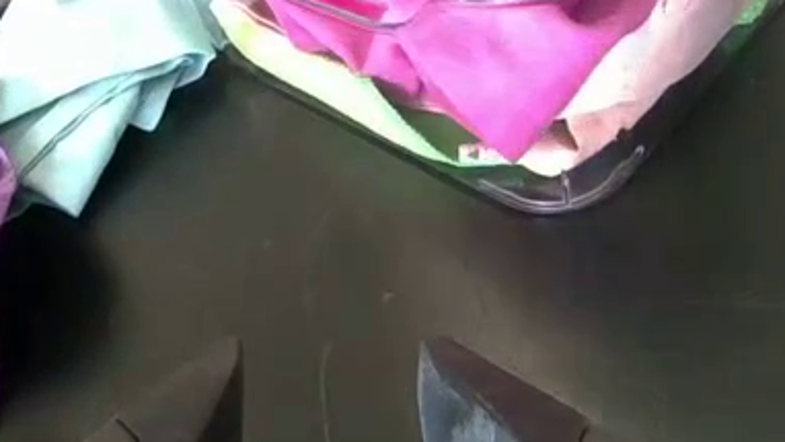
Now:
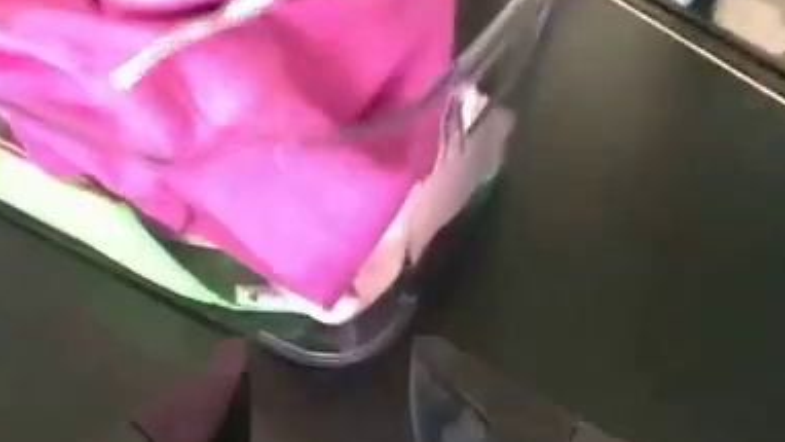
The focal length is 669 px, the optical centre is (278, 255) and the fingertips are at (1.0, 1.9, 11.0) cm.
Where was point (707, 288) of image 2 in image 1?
out of view
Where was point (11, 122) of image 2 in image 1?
[267, 0]
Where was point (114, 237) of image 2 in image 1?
[358, 104]
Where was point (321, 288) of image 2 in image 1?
[517, 145]
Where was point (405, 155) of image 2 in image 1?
[613, 8]
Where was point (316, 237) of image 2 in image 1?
[515, 97]
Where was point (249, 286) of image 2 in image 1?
[470, 145]
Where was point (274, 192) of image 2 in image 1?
[476, 55]
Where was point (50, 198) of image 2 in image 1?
[304, 69]
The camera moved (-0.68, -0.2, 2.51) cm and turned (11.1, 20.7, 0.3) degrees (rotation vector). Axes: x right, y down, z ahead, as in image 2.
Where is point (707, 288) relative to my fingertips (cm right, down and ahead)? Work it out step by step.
Match in image 1: out of view, so can't triangulate
Depth by eye ≈ 22.3 cm
Right of the camera ≈ 14.5 cm
Down from the camera ≈ 1.1 cm
Offset = (right, down, depth) − fingertips = (14.5, 1.1, 22.3) − (1.0, 1.9, 11.0) = (13.5, -0.8, 11.3) cm
Would the fingertips close on that exact spot? no
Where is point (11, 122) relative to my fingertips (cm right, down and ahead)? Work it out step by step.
Match in image 1: (267, 0)
Lens distortion: small
With the camera's turn undone = (267, 0) rotated by (-11.1, -20.7, -0.3) degrees = (18, 129)
Shift in x = 18 − 11 = 7 px, too small to triangulate
Depth by eye ≈ 22.7 cm
Right of the camera = (x − centre x) × depth / focal length = (11 − 278) × 22.7 / 669 = -9.1 cm
Down from the camera = (y − centre y) × depth / focal length = (122 − 255) × 22.7 / 669 = -4.5 cm
Offset = (right, down, depth) − fingertips = (-9.1, -4.5, 22.7) − (1.0, 1.9, 11.0) = (-10.1, -6.4, 11.7) cm
Would the fingertips close on that exact spot? no
